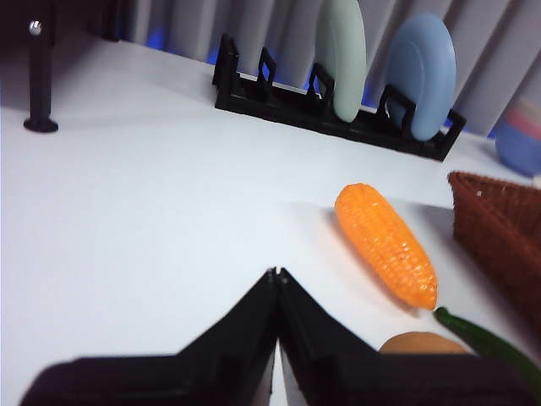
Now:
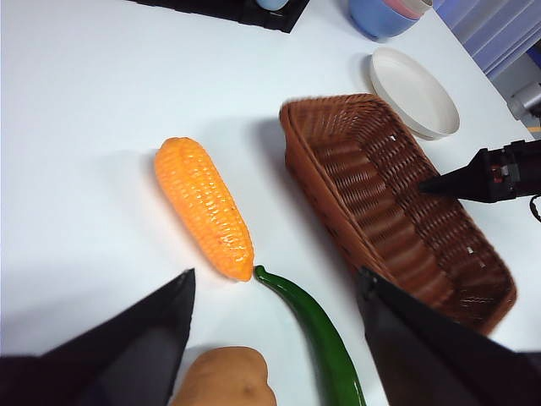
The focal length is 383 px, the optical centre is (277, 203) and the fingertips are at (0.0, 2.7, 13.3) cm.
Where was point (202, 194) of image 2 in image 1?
[381, 217]
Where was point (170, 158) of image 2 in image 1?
[349, 193]
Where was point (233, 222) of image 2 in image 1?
[412, 244]
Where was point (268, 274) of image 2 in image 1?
[450, 317]
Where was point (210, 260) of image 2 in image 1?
[388, 285]
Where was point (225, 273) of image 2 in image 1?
[405, 297]
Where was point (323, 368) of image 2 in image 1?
out of view
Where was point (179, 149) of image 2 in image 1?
[358, 187]
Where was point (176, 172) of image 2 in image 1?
[355, 202]
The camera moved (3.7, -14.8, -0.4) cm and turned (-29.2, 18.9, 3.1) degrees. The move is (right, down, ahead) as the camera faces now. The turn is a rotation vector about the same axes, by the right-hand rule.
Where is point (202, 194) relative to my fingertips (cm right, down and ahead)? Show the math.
Match in image 1: (381, 217)
Lens distortion: small
Without the rotation = (381, 217) rotated by (29.2, -18.9, -3.1) degrees = (249, 6)
Shift in y = 6 − 194 = -188 px
Pixels from centre = 6 − 203 = -197 px
Depth = (focal length × move down − pixels from centre × move ahead) / shift = (383 × (-14.8) − (-197) × (-0.4)) / (-188) = (-5668.4 − 78.8) / (-188) = -5747.2 / (-188) = 30.6 cm
Right of the camera = (x − centre x) × depth / focal length = (202 − 277) × 30.6 / 383 = -6.0 cm
Down from the camera = (y − centre y) × depth / focal length = (194 − 203) × 30.6 / 383 = -0.7 cm
From the fingertips = (right, down, depth) − fingertips = (-6.0, -0.7, 30.6) − (0.0, 2.7, 13.3) = (-6.0, -3.4, 17.3) cm
If I closed now, would that point be between the fingertips? no
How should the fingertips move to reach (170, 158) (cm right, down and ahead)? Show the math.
Match in image 1: (349, 193)
Lens distortion: small
Without the rotation = (349, 193) rotated by (29.2, -18.9, -3.1) degrees = (213, -26)
Shift in y = -26 − 158 = -184 px
Pixels from centre = -26 − 203 = -229 px
Depth = (focal length × move down − pixels from centre × move ahead) / shift = (383 × (-14.8) − (-229) × (-0.4)) / (-184) = (-5668.4 − 91.6) / (-184) = -5760 / (-184) = 31.3 cm
Right of the camera = (x − centre x) × depth / focal length = (170 − 277) × 31.3 / 383 = -8.7 cm
Down from the camera = (y − centre y) × depth / focal length = (158 − 203) × 31.3 / 383 = -3.7 cm
From the fingertips = (right, down, depth) − fingertips = (-8.7, -3.7, 31.3) − (0.0, 2.7, 13.3) = (-8.7, -6.4, 18.0) cm
If I closed now, would that point be between the fingertips? no
